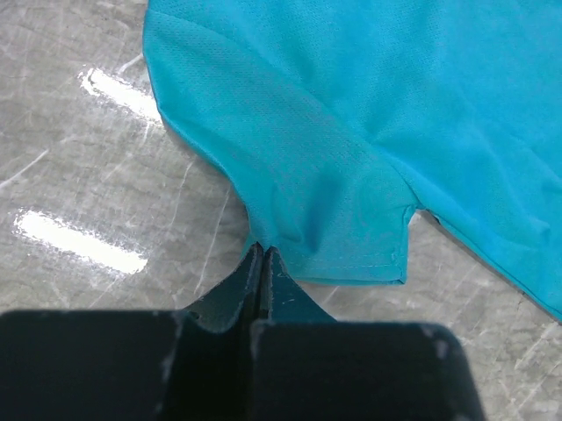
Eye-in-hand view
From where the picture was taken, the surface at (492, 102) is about 21.5 centimetres away.
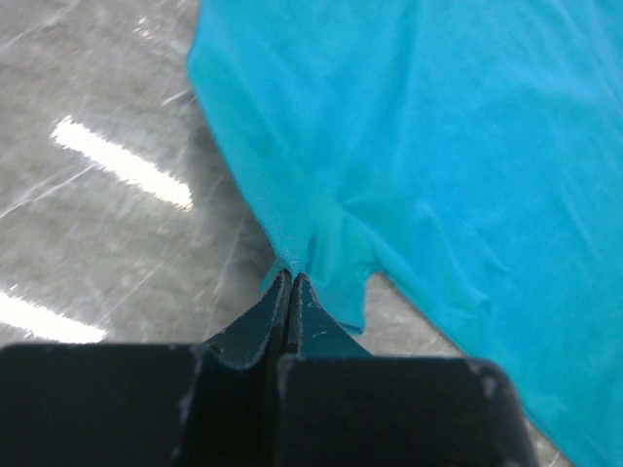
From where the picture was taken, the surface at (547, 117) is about 34.0 centimetres away.
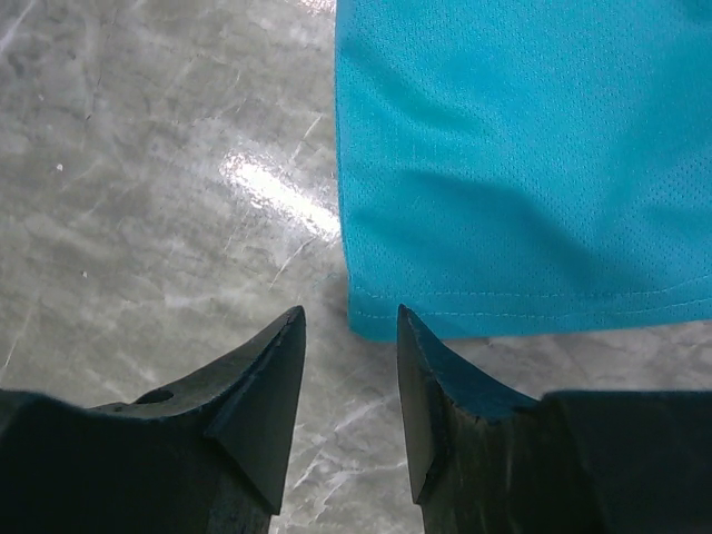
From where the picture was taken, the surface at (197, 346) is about 18.4 centimetres away.
